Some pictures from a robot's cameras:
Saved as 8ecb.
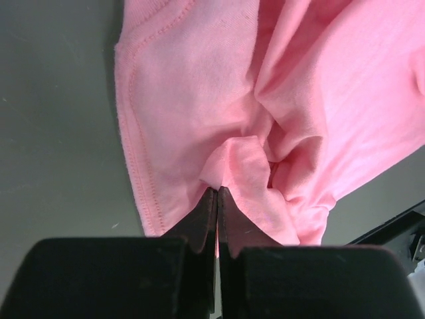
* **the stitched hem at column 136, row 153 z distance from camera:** 5 inches
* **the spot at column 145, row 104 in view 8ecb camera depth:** 5 inches
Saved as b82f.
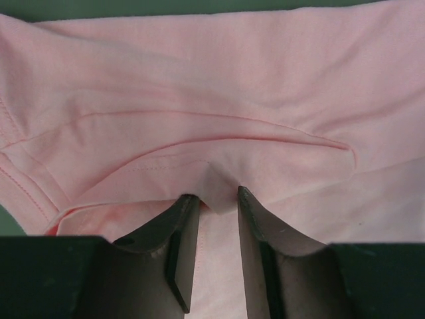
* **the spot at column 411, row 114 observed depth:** 7 inches
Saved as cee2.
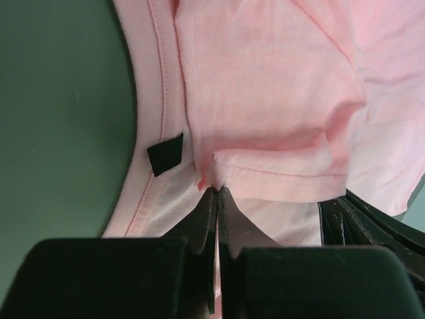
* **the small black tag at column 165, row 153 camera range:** 5 inches
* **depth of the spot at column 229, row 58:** 5 inches
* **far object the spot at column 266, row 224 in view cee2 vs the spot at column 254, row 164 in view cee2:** the spot at column 266, row 224 in view cee2
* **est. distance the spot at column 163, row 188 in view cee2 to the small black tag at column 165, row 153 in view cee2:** 1 inch
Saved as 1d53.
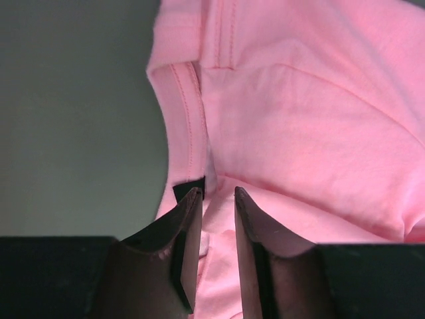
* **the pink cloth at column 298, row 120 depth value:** 6 inches
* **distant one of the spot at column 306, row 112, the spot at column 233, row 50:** the spot at column 306, row 112
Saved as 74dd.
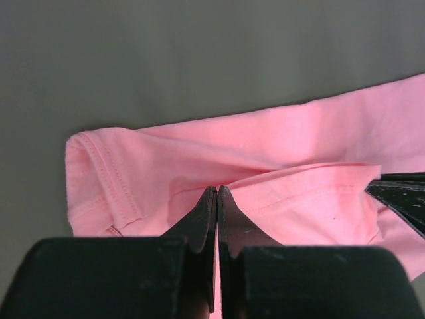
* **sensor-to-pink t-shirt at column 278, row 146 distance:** 8 inches
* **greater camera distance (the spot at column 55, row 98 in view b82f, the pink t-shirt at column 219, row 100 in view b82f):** the pink t-shirt at column 219, row 100 in view b82f
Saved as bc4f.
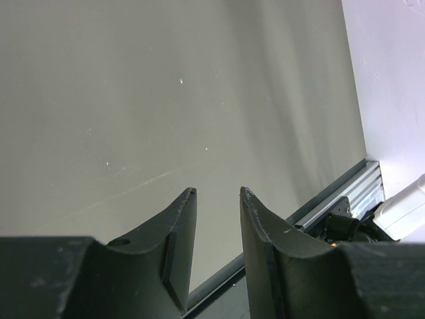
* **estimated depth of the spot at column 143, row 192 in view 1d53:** 7 inches
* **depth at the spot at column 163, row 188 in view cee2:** 6 inches
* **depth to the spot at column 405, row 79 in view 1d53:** 6 inches
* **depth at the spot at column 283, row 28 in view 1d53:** 5 inches
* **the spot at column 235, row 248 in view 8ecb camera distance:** 3 inches
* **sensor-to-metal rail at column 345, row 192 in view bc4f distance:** 26 inches
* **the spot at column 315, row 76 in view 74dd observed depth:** 9 inches
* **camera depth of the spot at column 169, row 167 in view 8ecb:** 6 inches
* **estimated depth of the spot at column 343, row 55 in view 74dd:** 9 inches
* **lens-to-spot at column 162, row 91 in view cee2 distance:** 5 inches
